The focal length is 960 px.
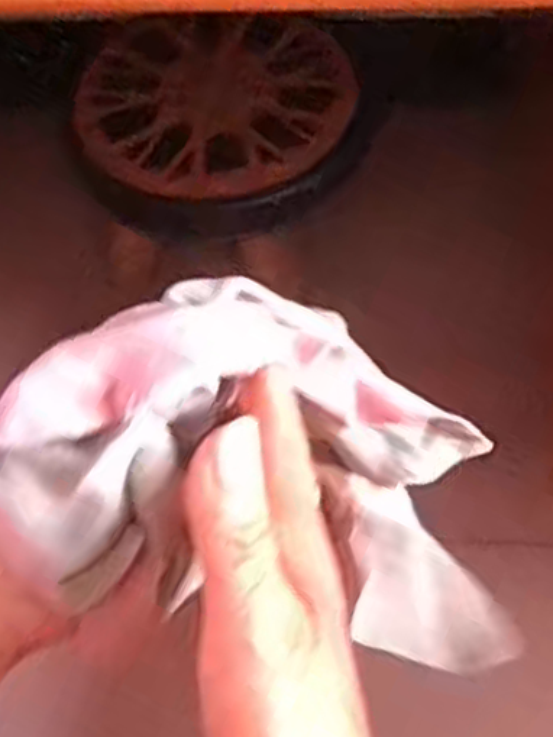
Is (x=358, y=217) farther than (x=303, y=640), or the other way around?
(x=358, y=217)

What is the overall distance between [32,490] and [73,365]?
0.043 meters

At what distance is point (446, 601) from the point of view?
426 millimetres

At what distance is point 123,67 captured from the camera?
80.7 centimetres

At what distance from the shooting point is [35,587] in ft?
1.068

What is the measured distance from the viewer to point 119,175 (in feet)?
2.539

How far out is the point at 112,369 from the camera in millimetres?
313

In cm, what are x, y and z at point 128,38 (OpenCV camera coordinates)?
(-13.0, -28.8, 81.7)

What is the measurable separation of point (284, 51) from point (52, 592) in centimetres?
57.7

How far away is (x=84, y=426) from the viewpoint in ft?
1.039

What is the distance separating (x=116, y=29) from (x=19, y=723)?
1.861 ft

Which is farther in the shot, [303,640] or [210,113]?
[210,113]

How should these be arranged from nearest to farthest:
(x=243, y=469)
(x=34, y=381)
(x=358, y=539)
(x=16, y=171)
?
(x=243, y=469)
(x=34, y=381)
(x=358, y=539)
(x=16, y=171)

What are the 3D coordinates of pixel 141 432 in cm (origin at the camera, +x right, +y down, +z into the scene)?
(-4.4, 2.0, 31.4)

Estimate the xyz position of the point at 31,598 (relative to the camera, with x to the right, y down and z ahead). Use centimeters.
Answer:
(-8.3, 7.7, 32.7)

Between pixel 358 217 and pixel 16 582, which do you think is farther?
pixel 358 217

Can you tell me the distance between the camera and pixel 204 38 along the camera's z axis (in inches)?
32.23

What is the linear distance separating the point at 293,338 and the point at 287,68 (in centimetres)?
49.9

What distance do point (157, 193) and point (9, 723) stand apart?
1.381ft

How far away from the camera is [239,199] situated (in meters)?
0.769

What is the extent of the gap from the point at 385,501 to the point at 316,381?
92 millimetres

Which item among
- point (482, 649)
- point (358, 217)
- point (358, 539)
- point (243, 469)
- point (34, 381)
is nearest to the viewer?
point (243, 469)

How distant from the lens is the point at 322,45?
2.558 feet
